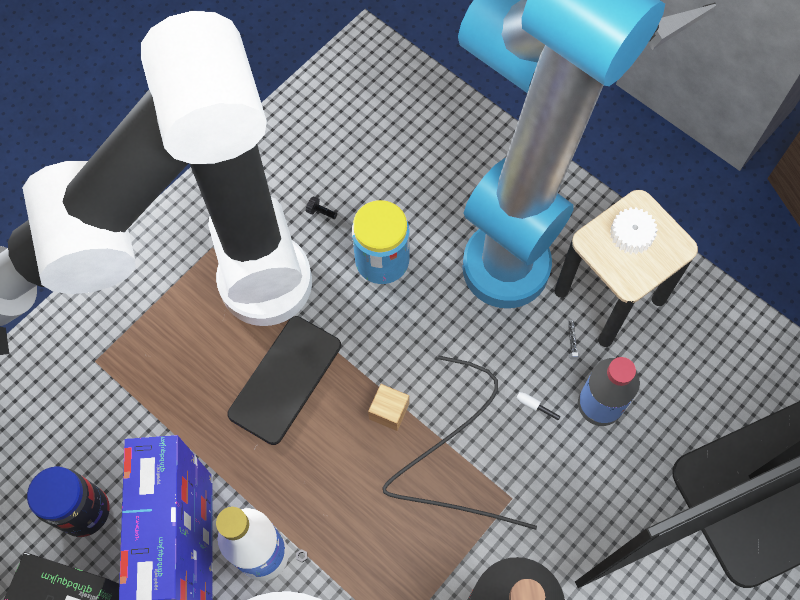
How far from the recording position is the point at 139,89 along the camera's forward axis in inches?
99.47

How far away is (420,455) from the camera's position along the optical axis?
1229mm

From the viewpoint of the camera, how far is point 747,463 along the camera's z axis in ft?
3.987

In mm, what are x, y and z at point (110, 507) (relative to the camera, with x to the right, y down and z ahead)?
(-351, 252, 1212)

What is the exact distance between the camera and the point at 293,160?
54.75 inches

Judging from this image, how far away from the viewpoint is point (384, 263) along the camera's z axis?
4.108ft

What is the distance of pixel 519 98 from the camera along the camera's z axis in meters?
2.507

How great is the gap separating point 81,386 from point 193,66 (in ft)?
1.848

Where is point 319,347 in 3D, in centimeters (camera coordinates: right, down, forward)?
(-10.3, 6.1, 127.8)

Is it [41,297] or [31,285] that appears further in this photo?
[41,297]

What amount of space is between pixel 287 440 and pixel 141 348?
0.229m

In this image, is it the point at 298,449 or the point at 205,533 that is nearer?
the point at 205,533

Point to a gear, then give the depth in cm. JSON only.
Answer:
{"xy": [633, 231], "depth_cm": 114.9}

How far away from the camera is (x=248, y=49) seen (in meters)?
2.569

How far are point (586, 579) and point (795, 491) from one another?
33.2cm

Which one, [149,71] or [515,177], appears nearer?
[149,71]

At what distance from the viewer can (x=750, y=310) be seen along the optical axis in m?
1.301

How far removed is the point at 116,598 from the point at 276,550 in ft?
0.587
